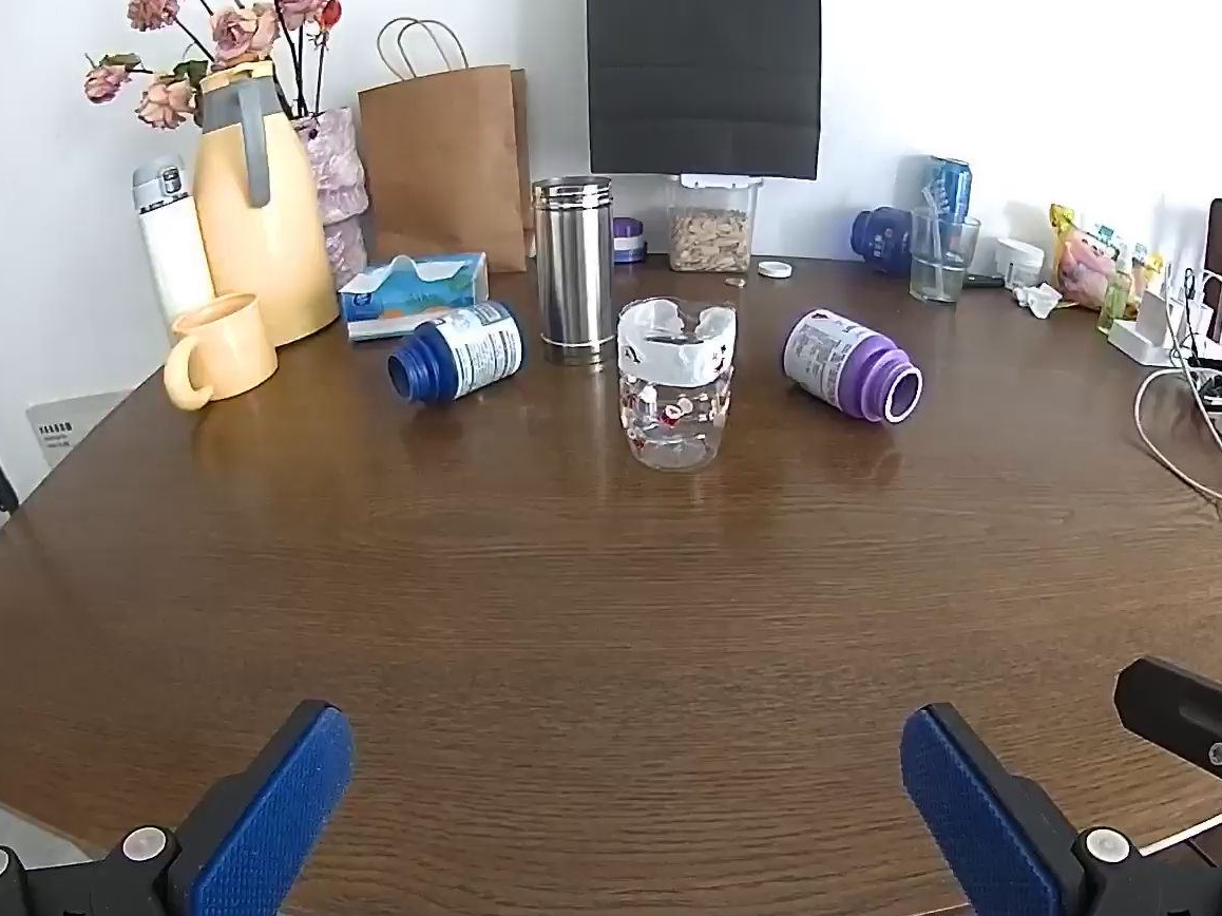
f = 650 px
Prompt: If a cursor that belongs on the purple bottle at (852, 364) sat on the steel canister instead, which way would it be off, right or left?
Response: left

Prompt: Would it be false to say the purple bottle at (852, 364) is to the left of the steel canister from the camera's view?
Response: yes

